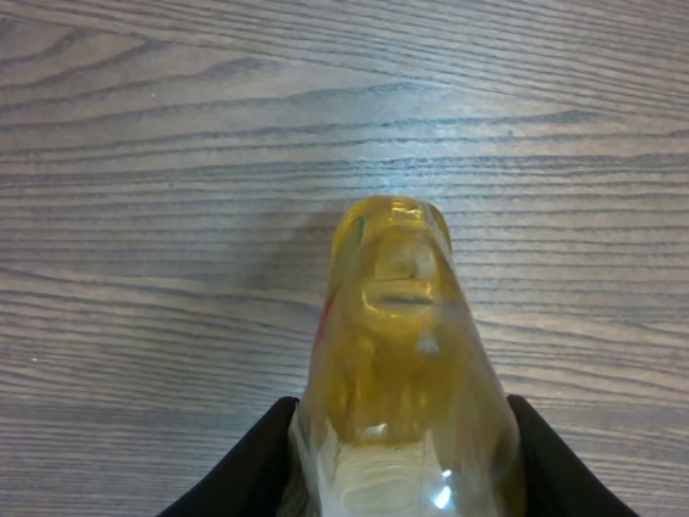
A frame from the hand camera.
The z-distance from the camera to the spot at column 582, row 128 is twenty-five centimetres.
The Euclidean distance from the spot at column 66, row 273 to the spot at column 65, row 336 measures three centimetres.
Comparing the spot at column 289, row 455 and the spot at column 672, row 138, the more distant object is the spot at column 672, row 138.
